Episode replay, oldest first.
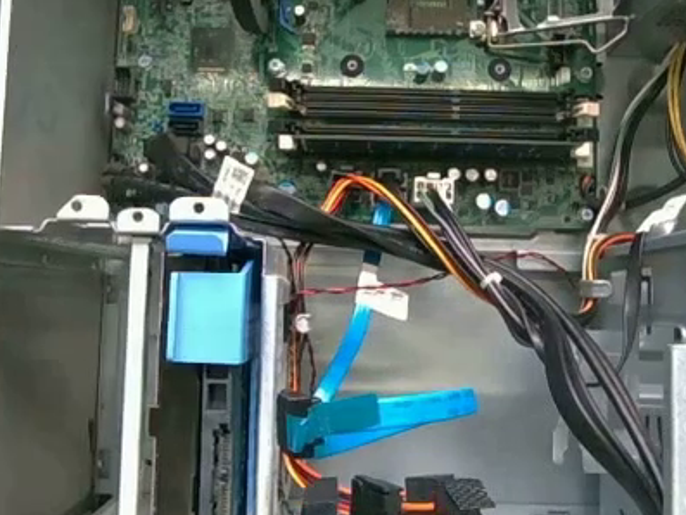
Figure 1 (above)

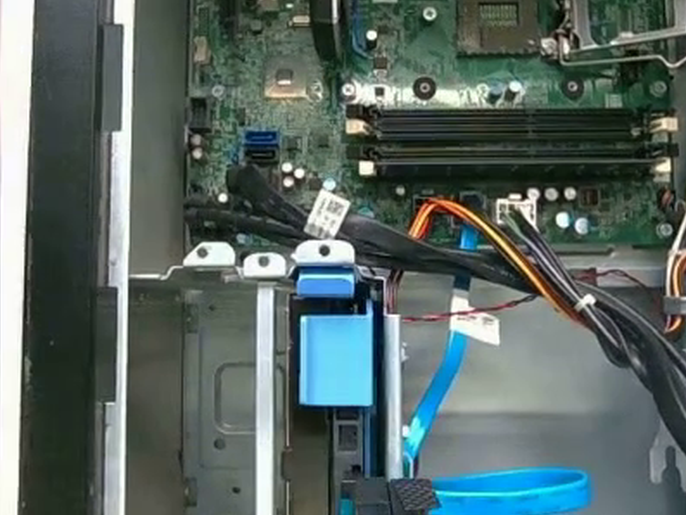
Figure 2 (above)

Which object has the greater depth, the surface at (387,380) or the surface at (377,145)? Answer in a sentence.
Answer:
The surface at (377,145) is further away.
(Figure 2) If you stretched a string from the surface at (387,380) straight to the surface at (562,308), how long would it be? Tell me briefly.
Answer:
Roughly 0.110 metres in a straight line.
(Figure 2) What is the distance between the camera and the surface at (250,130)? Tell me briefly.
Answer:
Approximately 0.342 metres.
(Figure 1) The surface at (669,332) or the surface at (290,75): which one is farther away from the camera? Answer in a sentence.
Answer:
I'd go with the surface at (290,75).
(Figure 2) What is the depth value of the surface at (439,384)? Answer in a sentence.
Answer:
The depth is 0.285 metres.
